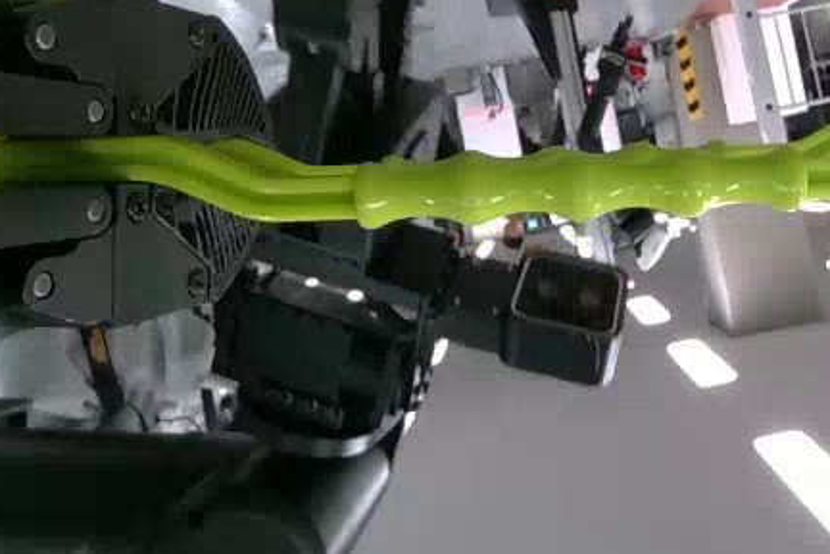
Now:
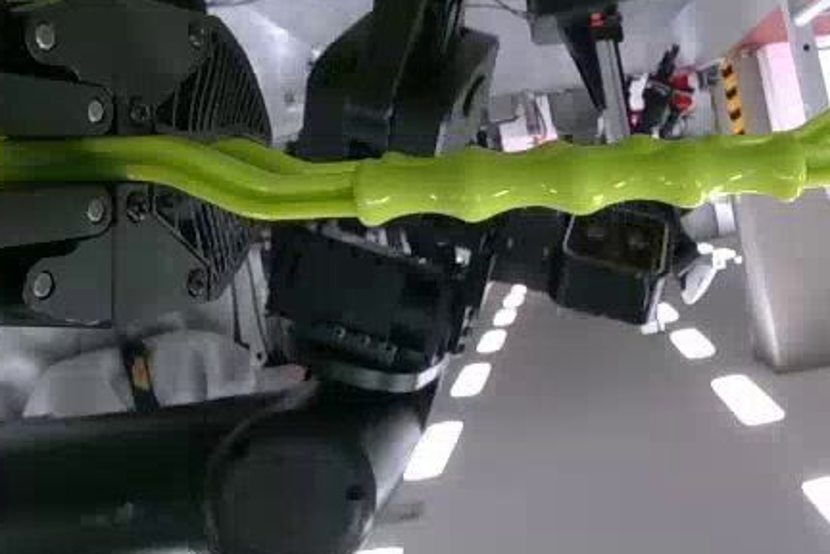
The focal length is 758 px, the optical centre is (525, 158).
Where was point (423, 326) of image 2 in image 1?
moved
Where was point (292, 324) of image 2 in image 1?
moved
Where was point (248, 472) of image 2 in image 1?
moved
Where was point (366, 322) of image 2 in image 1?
moved
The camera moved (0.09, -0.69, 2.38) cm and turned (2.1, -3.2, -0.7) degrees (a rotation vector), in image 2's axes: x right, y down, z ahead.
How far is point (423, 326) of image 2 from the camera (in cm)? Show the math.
Match in image 1: it moved, so can't triangulate
Depth ≈ 34.4 cm
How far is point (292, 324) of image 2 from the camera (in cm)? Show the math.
Match in image 1: it moved, so can't triangulate
Depth ≈ 35.6 cm
